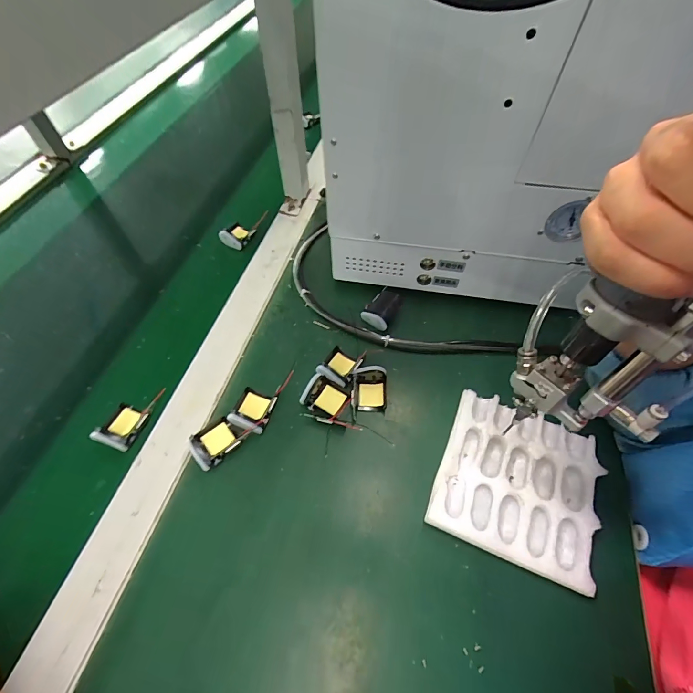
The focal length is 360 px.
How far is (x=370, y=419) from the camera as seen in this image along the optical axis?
357mm

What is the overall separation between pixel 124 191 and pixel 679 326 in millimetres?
991

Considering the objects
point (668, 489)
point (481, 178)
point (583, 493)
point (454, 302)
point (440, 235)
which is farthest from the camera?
point (440, 235)

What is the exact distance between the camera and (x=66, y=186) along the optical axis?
0.654 m

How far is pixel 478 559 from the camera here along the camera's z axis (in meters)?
0.290

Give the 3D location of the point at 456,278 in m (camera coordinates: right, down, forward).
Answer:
(0.125, -0.077, 0.403)

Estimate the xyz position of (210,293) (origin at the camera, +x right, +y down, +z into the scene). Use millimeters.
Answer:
(-181, -71, 475)

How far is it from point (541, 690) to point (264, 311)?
0.416 meters

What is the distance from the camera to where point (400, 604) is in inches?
10.90

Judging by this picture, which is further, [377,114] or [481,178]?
[481,178]

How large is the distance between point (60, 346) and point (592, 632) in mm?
597

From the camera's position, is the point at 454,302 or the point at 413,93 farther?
the point at 454,302

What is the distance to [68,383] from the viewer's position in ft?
1.313

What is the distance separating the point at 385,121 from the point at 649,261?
25.7cm

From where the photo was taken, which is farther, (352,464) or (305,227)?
(305,227)

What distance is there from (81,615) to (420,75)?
47.5 centimetres

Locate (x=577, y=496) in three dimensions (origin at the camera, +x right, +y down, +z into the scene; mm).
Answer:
(201, 130, 310)

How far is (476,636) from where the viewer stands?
26.4cm

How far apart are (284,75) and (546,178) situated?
13.05 inches

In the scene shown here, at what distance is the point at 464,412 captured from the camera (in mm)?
344

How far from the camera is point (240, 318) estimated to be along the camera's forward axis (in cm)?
41.8

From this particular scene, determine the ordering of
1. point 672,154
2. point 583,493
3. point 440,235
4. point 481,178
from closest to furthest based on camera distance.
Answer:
point 672,154, point 583,493, point 481,178, point 440,235

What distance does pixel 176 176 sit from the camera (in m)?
0.829
